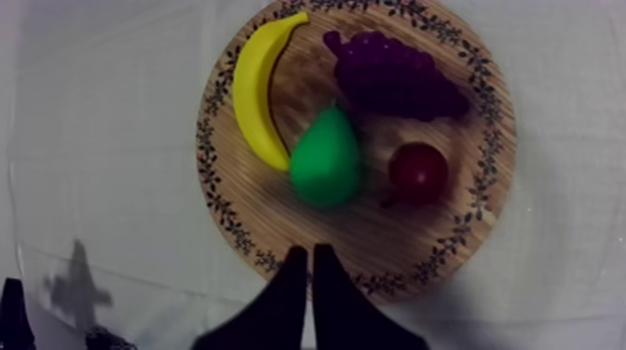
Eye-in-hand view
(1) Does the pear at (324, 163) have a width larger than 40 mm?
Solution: Yes
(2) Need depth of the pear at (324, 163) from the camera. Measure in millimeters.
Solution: About 277 mm from the camera.
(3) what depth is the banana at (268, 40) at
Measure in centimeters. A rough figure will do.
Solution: Close to 31 cm.
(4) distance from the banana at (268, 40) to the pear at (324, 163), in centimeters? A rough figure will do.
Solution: approx 13 cm
